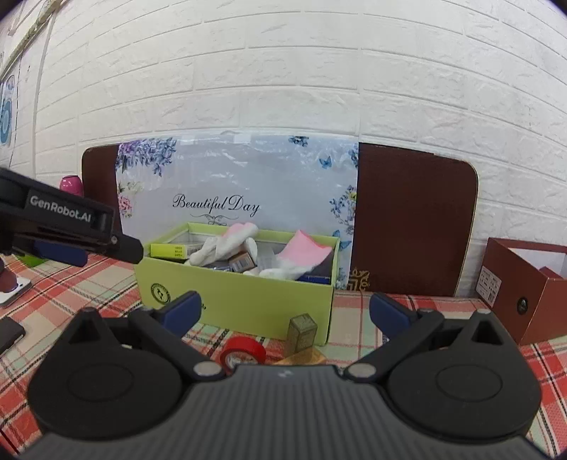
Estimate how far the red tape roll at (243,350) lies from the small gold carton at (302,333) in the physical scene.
The straight-line distance between the small gold carton at (302,333) and the red tape roll at (243,350) is 6.1 cm.
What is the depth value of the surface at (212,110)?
The camera sees the surface at (212,110) at a depth of 42.6 cm.
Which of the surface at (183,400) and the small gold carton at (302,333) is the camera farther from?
In terms of distance to the camera, between the surface at (183,400) and the small gold carton at (302,333) the larger belongs to the small gold carton at (302,333).
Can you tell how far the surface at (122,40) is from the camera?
Relative to the camera, the surface at (122,40) sits at a depth of 41.5 cm.
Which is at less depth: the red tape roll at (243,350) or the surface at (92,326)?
Comparing the red tape roll at (243,350) and the surface at (92,326), the smaller distance from the camera belongs to the surface at (92,326).
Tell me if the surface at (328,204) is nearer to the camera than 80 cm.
Yes
